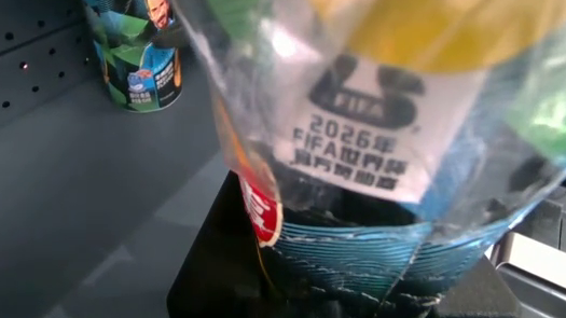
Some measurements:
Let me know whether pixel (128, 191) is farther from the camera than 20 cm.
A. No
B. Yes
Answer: B
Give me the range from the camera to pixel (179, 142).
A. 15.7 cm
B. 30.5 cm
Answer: B
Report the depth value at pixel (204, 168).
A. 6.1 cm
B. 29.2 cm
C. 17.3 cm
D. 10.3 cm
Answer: B
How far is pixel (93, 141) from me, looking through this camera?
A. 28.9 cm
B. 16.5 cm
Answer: A
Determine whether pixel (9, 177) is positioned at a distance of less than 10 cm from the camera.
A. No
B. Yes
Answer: A
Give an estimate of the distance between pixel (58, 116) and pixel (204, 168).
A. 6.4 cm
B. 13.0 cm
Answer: B
